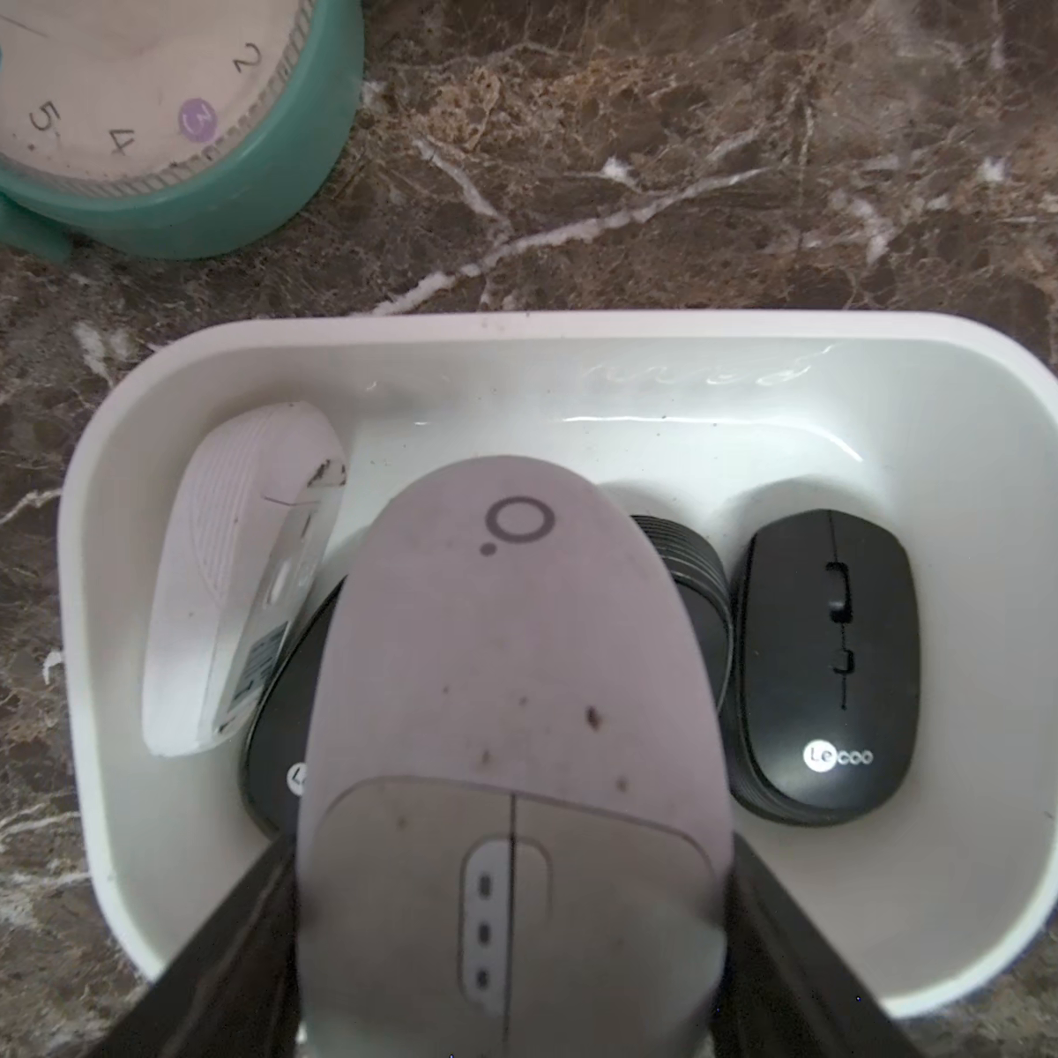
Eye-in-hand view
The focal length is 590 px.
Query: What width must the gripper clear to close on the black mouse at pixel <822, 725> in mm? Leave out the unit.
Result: 56
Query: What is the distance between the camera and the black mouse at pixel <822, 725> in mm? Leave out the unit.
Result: 180
